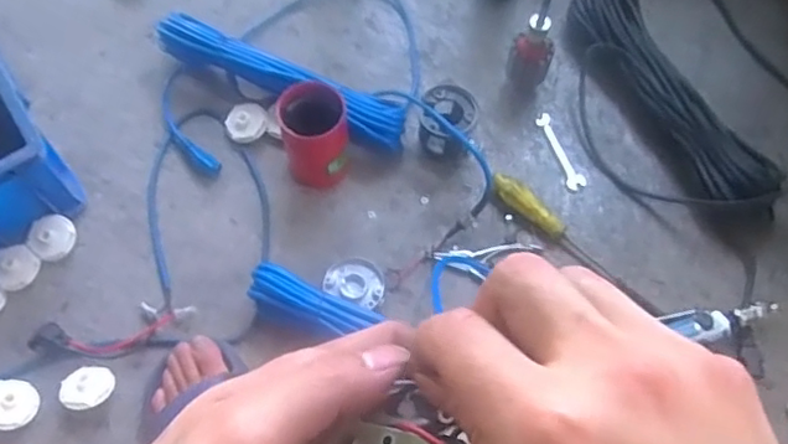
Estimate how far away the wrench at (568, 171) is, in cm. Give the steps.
Edge pixels: (538, 116), (580, 190)
Real size across the view ~ 11.1 cm
Size in the image = sqrt((580 - 538)**2 + (190 - 116)**2) = 85 px
Focal length ~ 690 px
Depth = focal length * real size / size in the image = 690 * 11.1 / 85 = 90.1 cm
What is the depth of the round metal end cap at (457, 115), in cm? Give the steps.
Edge pixels: (448, 83), (448, 157)
Real size across the view ~ 9.4 cm
Size in the image = 157 - 83 = 74 px
Depth = focal length * real size / size in the image = 690 * 9.4 / 74 = 87.6 cm
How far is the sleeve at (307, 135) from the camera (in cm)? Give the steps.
Edge pixels: (303, 81), (329, 187)
Real size across the view ~ 13.2 cm
Size in the image = sqrt((329 - 303)**2 + (187 - 81)**2) = 109 px
Depth = focal length * real size / size in the image = 690 * 13.2 / 109 = 83.6 cm
